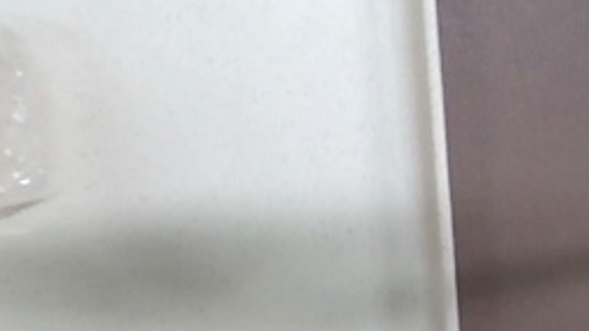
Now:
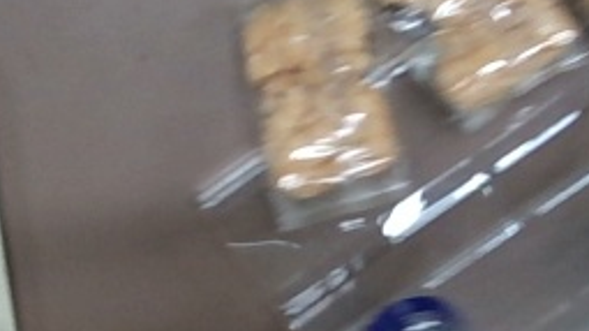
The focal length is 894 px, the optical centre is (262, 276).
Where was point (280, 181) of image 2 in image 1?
out of view
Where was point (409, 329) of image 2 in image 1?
out of view
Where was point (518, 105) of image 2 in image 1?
out of view
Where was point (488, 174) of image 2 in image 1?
out of view
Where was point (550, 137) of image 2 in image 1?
out of view
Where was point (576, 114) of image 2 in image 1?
out of view
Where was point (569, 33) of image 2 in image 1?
out of view
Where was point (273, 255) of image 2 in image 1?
out of view
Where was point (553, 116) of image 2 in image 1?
out of view
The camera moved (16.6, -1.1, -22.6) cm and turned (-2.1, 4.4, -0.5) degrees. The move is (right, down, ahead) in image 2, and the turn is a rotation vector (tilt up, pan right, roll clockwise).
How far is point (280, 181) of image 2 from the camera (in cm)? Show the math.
In image 1: out of view, so can't triangulate
Estimated depth ≈ 41.7 cm
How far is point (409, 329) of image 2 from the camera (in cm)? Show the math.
In image 1: out of view, so can't triangulate
Estimated depth ≈ 36.3 cm
